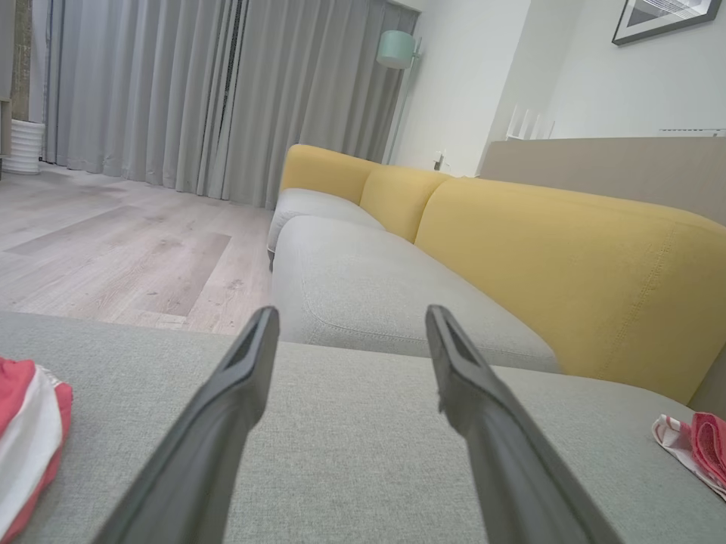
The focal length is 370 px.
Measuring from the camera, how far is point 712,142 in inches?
36.12

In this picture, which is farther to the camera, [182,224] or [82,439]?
[182,224]

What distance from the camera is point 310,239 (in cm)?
113.1

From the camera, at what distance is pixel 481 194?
1.325 meters

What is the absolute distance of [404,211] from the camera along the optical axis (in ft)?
6.205

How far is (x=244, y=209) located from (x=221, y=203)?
22.1cm

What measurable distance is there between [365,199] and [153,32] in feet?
7.567

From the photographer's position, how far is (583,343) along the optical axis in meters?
0.778

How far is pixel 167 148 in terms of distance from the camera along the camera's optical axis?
324.1 centimetres

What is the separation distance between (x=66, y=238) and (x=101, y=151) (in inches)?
81.72

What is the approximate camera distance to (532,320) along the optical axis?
91.6 cm

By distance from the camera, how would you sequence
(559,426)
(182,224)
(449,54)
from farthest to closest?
(449,54), (182,224), (559,426)

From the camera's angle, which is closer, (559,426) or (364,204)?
(559,426)

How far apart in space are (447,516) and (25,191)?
111.54 inches

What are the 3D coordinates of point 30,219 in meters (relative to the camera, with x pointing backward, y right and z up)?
(-1.649, -1.568, 0.251)

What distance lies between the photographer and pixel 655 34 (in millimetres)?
1423

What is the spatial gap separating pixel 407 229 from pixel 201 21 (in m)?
2.744

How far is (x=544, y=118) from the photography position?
6.365 feet

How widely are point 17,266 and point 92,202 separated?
47.72 inches

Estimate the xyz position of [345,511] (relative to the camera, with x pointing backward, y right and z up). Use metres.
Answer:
(-0.225, -0.011, -0.152)

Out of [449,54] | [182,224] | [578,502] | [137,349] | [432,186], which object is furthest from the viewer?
[449,54]

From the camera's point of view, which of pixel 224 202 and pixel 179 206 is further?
pixel 224 202

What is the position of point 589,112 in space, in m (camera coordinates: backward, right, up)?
(-1.677, 1.006, 0.711)
